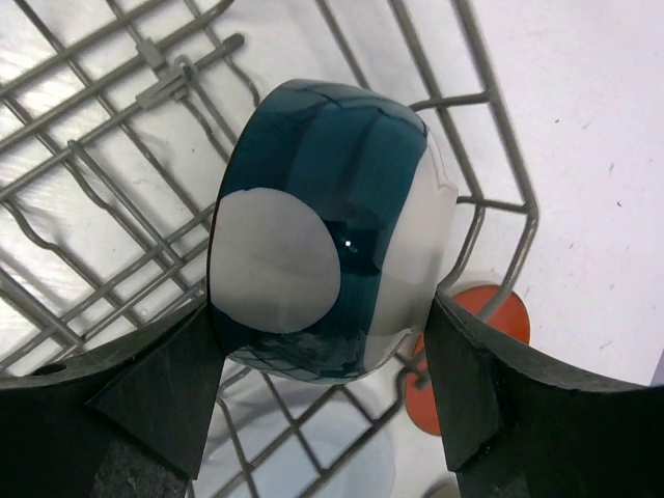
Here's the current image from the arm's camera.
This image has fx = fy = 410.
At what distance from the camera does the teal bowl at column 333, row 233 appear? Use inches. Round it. From the viewpoint of this photo, the teal bowl at column 333, row 233 is 4 inches away.
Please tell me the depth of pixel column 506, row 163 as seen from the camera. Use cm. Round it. Pixel column 506, row 163 is at a depth of 30 centimetres.
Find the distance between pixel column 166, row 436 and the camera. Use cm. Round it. Pixel column 166, row 436 is at a depth of 9 centimetres.
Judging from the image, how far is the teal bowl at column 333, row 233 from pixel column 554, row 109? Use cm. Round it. A straight line from the teal bowl at column 333, row 233 to pixel column 554, row 109 would be 28 centimetres long.
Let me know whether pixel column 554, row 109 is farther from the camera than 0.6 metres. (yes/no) no
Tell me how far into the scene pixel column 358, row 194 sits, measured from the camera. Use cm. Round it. The camera is separated from pixel column 358, row 194 by 11 centimetres.
